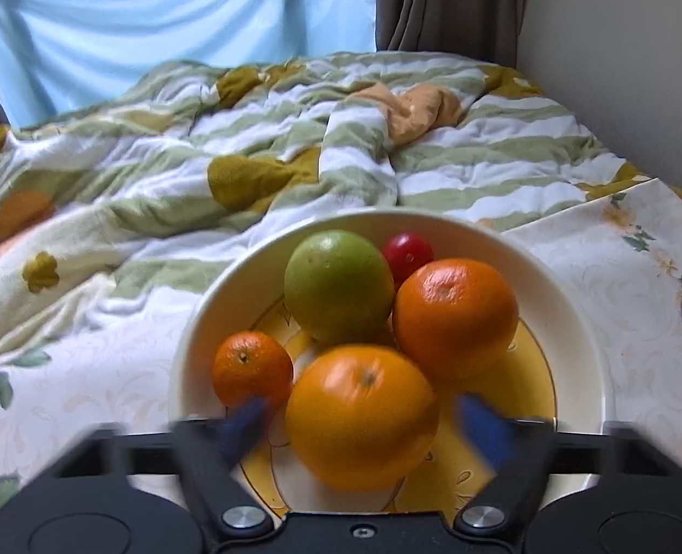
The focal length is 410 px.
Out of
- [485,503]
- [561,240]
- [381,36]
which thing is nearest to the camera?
[485,503]

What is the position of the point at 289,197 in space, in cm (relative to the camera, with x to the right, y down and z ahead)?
(-6.6, -10.0, 50.3)

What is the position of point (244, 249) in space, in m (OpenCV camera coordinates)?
(-0.126, -0.037, 0.517)

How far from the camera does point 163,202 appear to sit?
1.782 ft

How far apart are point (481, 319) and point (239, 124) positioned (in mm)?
735

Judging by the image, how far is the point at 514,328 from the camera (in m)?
0.17

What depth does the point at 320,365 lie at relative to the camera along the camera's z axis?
0.15m

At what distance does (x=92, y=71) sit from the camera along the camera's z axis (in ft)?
3.31

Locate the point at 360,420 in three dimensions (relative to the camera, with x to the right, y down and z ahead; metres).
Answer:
(0.006, 0.047, 0.128)

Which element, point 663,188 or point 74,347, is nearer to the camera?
point 74,347

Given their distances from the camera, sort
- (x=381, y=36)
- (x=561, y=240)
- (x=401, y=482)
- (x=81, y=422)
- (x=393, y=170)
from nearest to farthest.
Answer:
(x=401, y=482)
(x=81, y=422)
(x=561, y=240)
(x=393, y=170)
(x=381, y=36)

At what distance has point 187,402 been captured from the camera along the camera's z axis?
0.15 m

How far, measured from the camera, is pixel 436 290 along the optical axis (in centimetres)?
16.7

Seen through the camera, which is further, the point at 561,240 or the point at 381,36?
the point at 381,36

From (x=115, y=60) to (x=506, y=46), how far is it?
1.23 meters

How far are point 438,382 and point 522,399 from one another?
0.04m

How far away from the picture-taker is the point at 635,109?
686mm

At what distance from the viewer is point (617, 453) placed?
0.07 meters

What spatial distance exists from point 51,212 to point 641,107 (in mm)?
1217

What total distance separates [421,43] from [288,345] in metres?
1.21

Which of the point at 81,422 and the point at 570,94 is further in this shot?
the point at 570,94

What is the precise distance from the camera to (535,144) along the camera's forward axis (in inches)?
25.78

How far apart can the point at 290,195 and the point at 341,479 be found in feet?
1.36
